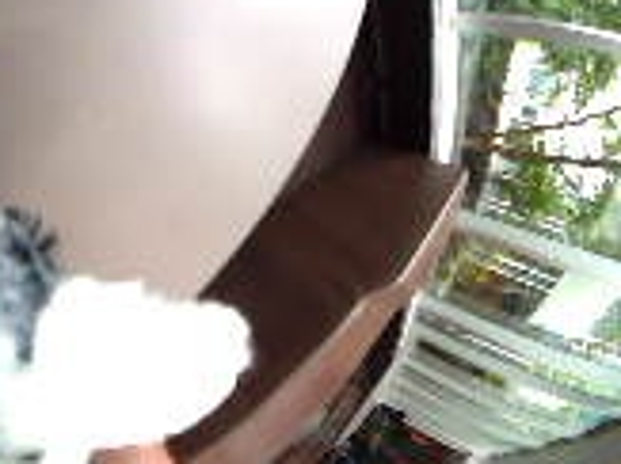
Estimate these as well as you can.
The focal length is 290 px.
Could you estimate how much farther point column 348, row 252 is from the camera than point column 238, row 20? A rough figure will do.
686mm

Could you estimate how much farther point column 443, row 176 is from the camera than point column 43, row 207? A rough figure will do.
936mm

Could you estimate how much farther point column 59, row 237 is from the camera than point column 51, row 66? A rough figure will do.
38mm

